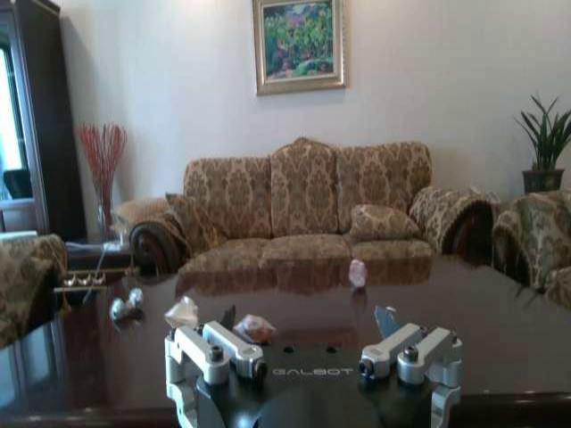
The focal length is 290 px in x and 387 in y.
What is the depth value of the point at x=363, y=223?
6.4 ft

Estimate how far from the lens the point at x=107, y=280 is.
6.5 ft

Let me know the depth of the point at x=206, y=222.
7.0 ft

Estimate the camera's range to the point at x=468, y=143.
8.2 ft

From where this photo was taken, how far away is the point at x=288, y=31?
8.3 ft

